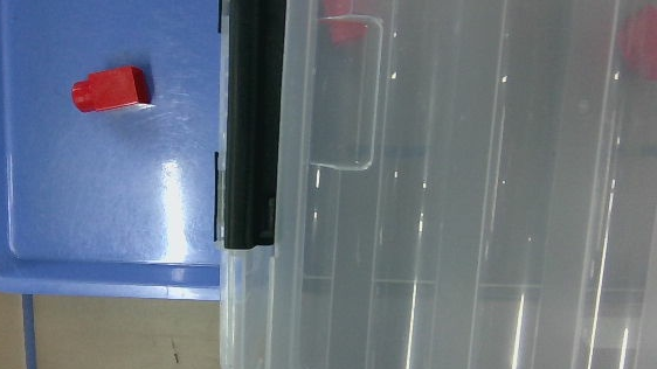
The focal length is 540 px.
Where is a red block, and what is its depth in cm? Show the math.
Location: (115, 88)
Opposite edges: (73, 95), (145, 83)
Apparent size = √((145 − 73)² + (95 − 83)²) = 73 px
Real size ≈ 6.0 cm
Depth = focal length × real size / apparent size = 540 × 6.0 / 73 = 44.4 cm
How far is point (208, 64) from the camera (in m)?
0.468
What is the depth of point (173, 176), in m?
0.481
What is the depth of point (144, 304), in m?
0.497
